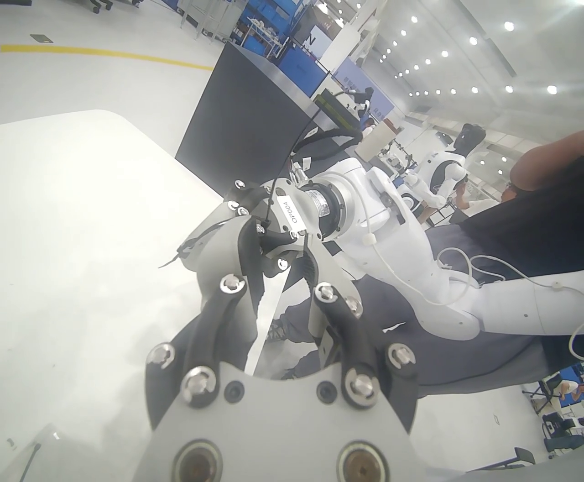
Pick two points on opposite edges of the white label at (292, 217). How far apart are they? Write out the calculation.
True size ≈ 3.5 cm
Edge pixels: (284, 195), (298, 231)
Size in the image = √((298 - 284)² + (231 - 195)²) = 39 px
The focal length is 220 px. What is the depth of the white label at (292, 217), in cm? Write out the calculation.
Distance = focal length × true size / size in the image = 220 × 3.5 / 39 = 19.7 cm
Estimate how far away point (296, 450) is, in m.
0.05
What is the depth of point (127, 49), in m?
2.10
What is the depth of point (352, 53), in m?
5.41
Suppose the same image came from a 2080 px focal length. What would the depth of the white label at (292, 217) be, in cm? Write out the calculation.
Distance = focal length × true size / size in the image = 2080 × 3.5 / 39 = 186.7 cm
